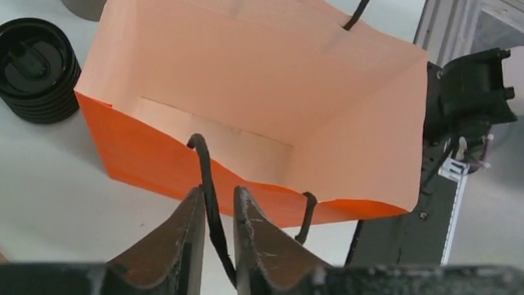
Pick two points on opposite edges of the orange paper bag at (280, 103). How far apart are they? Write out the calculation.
Actual size: about 20.8 cm
Opposite edges: (92, 45), (421, 147)
Apparent size = sqrt((421 - 92)^2 + (147 - 45)^2) = 344 px
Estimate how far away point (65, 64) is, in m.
0.404
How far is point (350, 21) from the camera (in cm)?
26.2
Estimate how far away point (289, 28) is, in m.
0.288
